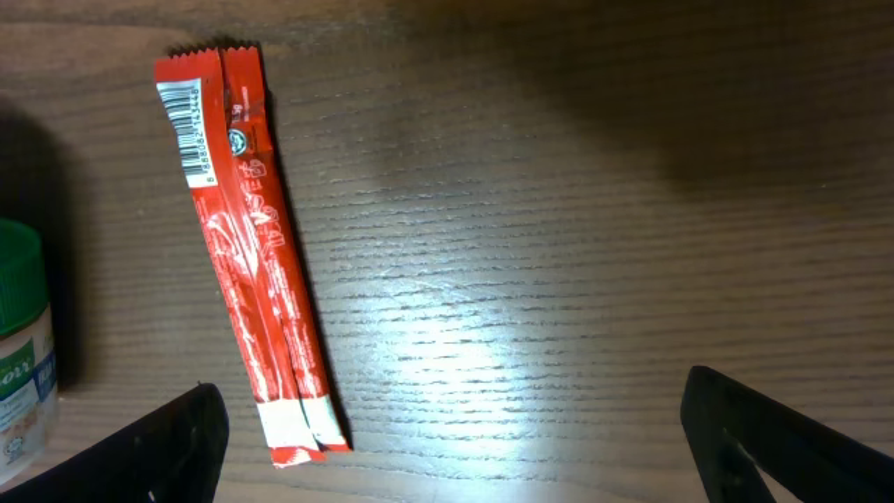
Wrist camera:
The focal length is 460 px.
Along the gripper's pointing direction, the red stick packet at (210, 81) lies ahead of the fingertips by 3 in.
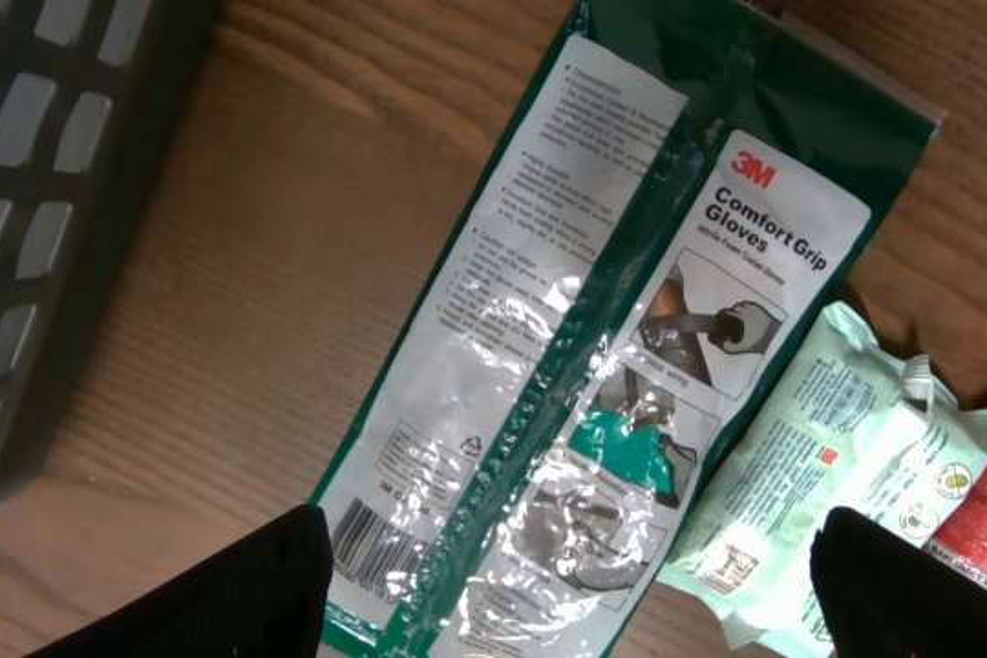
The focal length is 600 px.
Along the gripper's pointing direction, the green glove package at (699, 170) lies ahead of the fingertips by 6 in.
